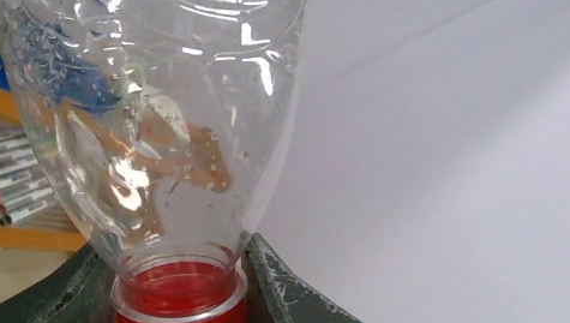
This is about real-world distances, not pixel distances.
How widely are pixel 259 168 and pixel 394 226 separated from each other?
842 millimetres

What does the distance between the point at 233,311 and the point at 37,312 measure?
0.142ft

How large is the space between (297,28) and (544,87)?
35.53 inches

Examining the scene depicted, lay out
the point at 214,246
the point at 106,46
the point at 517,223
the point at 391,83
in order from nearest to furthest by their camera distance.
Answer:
the point at 106,46 < the point at 214,246 < the point at 517,223 < the point at 391,83

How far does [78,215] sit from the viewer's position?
0.10 meters

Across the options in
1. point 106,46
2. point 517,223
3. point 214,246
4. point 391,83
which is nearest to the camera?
point 106,46

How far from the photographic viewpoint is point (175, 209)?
96 mm

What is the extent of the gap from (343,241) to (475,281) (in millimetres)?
214

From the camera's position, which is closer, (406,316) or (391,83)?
(406,316)

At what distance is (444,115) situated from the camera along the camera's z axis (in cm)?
92.5

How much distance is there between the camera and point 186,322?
105 mm

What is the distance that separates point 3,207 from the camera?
475 mm

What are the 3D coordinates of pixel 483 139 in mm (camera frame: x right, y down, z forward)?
(320, -36, 906)

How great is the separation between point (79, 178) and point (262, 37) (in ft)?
0.14

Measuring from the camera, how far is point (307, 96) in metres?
0.99

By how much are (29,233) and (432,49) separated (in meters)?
0.73

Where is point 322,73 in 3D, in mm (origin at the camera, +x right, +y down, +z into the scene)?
(60, -151, 912)

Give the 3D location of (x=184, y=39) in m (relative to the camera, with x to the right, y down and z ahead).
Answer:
(-0.017, -0.020, 0.084)

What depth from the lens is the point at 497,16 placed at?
930mm

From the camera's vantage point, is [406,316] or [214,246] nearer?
[214,246]

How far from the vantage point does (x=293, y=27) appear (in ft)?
0.32

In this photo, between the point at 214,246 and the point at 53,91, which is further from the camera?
the point at 214,246

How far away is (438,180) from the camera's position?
2.988 ft
